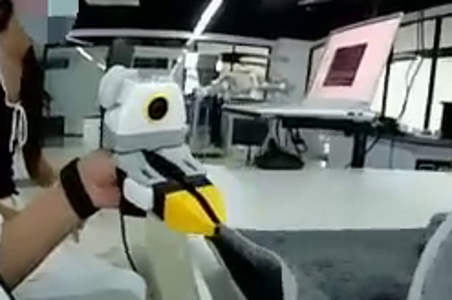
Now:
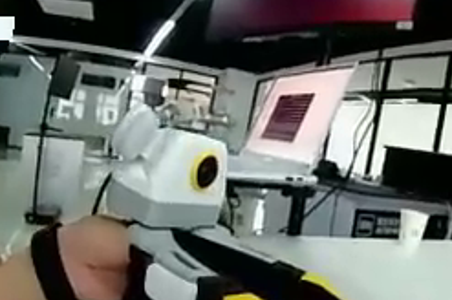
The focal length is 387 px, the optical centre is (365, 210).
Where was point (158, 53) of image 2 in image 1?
[208, 30]
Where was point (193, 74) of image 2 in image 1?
[245, 46]
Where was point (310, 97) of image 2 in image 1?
[363, 47]
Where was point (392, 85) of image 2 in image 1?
[445, 42]
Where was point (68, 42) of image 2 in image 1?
[116, 30]
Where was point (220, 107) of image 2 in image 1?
[276, 74]
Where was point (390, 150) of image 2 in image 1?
[447, 106]
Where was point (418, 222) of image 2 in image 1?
out of view
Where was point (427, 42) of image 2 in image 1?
out of view
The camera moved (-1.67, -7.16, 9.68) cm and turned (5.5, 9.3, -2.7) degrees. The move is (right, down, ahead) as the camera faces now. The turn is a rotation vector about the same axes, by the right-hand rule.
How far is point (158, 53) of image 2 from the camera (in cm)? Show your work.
In image 1: (208, 30)
Lens distortion: too large to triangulate
Depth by eye: about 574.3 cm
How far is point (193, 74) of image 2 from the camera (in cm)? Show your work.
In image 1: (245, 46)
Lens distortion: too large to triangulate
Depth by eye: about 577.8 cm
